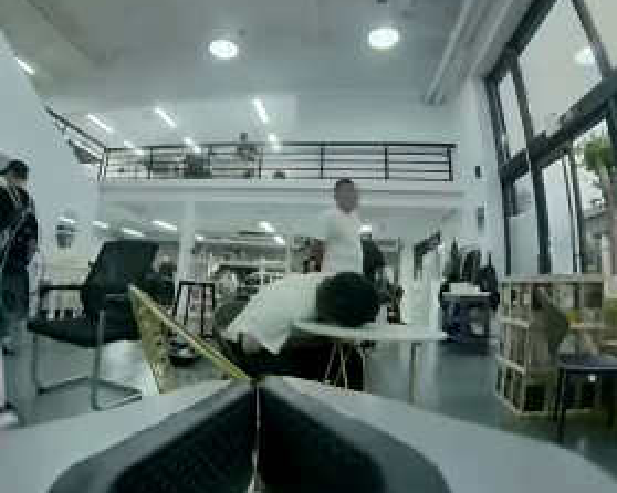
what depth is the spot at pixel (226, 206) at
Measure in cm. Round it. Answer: 573 centimetres
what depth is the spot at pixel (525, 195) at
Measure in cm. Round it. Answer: 418 centimetres
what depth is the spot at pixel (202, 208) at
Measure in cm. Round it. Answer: 584 centimetres
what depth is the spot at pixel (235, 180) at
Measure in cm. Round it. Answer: 558 centimetres
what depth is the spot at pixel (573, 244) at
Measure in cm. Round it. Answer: 320 centimetres
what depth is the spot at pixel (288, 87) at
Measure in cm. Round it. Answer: 599 centimetres
